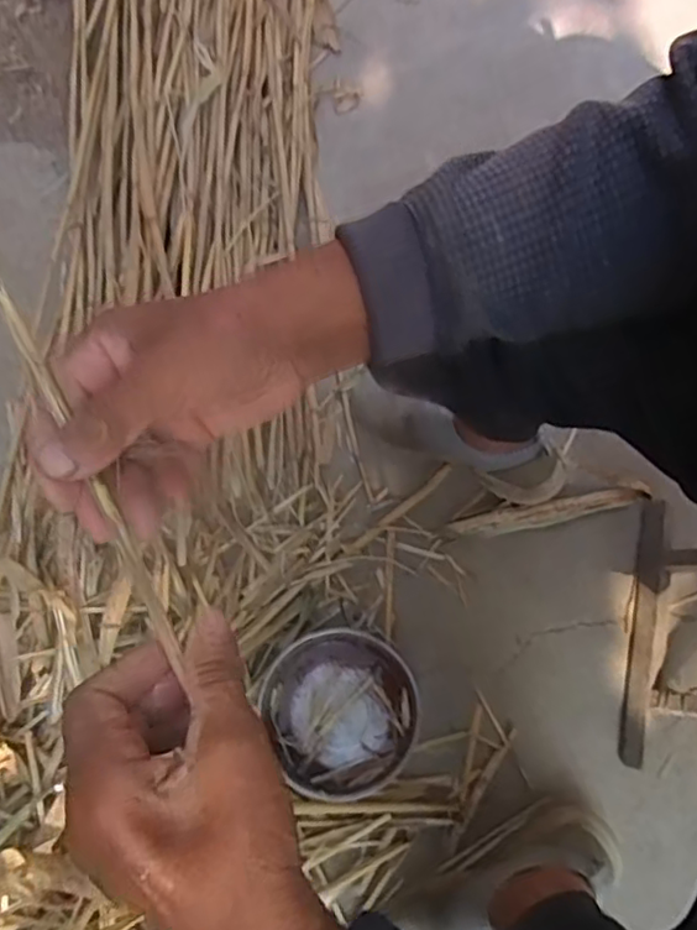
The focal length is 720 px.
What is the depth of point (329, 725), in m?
0.724
